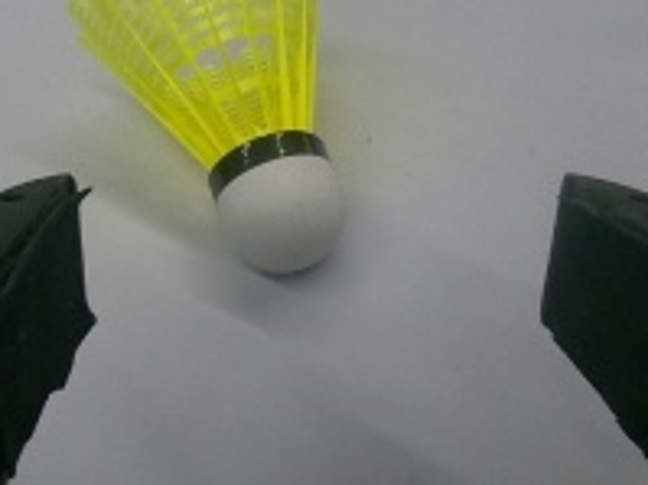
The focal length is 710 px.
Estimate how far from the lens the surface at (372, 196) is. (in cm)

About 16.8 cm.

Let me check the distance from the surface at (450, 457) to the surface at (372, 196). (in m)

About 0.063 m.

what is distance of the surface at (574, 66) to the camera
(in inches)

About 7.7 in.

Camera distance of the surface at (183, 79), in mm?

About 149 mm.

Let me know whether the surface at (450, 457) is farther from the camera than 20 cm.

Nope.

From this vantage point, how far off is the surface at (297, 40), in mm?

About 154 mm.

